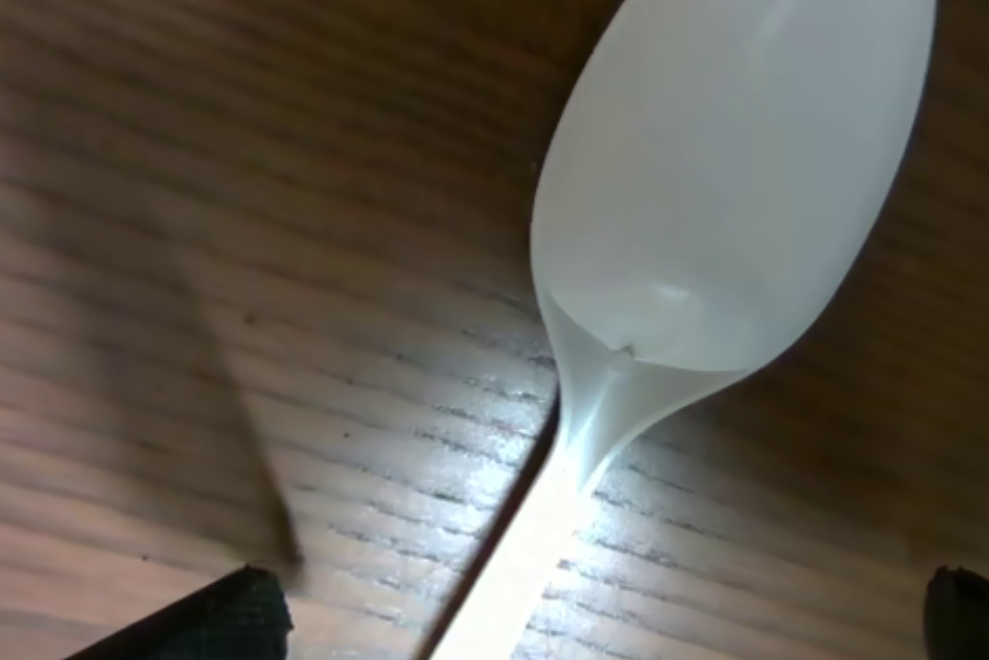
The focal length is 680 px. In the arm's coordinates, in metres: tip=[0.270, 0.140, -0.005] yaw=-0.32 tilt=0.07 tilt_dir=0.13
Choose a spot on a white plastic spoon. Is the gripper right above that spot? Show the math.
White plastic spoon: at (730, 179)
Where the gripper would land: (588, 561)
Gap right in the picture ≈ 0.017 m
Gap up in the picture ≈ 0.057 m
Picture right, in the arm's axes = (cos(yaw), sin(yaw)) = (cos(-0.32), sin(-0.32)) = (0.949, -0.315)
Picture up, in the arm's axes = (-sin(yaw), cos(yaw)) = (0.315, 0.949)
Move = gap right · picture right + gap up · picture up = 0.017 · (0.949, -0.315) + 0.057 · (0.315, 0.949) = (0.034, 0.049) m
Goal = tip + move = (0.270, 0.140) + (0.034, 0.049) = (0.304, 0.189) m
Length of the move = √(0.034² + 0.049²) = 0.060 m
Lined up (within 0.02 m)? 0.060 ≥ 0.02, so no
